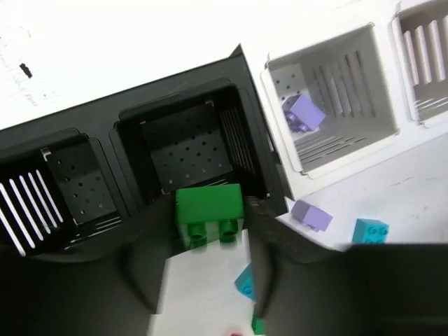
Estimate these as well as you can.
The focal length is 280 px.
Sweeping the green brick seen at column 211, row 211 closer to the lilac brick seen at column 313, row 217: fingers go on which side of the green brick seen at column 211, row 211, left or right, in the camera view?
Left
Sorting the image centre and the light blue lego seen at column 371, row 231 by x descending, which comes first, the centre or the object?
The object
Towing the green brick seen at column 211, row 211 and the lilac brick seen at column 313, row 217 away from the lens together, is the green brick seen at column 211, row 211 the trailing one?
Yes
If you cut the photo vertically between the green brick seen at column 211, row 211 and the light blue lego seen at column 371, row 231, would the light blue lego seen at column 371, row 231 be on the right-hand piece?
Yes
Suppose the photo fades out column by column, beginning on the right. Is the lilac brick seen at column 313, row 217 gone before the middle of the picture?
Yes
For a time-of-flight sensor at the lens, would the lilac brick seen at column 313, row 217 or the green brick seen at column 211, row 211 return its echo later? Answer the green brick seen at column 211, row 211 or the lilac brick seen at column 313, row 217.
The lilac brick
